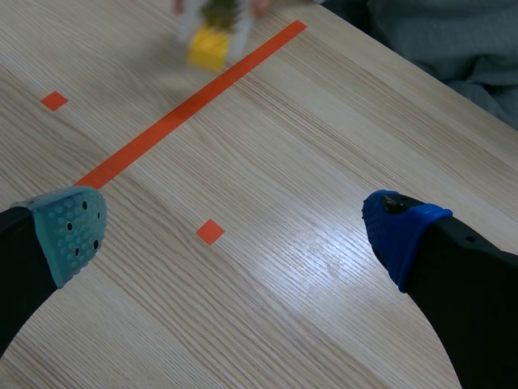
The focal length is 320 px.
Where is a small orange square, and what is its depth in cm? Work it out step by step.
Pixel: (209, 231)
Edge pixels: (202, 239), (217, 225)
Size in pixels = √((217 - 202)² + (239 - 225)²) = 21 px
Physical size ≈ 2.0 cm
Depth = focal length · physical size / size in pixels = 320 · 2.0 / 21 = 30.5 cm
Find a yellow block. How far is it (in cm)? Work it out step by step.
Pixel: (209, 44)
Edge pixels: (202, 66), (214, 29)
Size in pixels = √((214 - 202)² + (66 - 29)²) = 39 px
Physical size ≈ 3.7 cm
Depth = focal length · physical size / size in pixels = 320 · 3.7 / 39 = 30.4 cm
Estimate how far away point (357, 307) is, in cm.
30.3
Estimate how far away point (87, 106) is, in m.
0.34
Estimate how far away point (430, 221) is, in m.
0.08
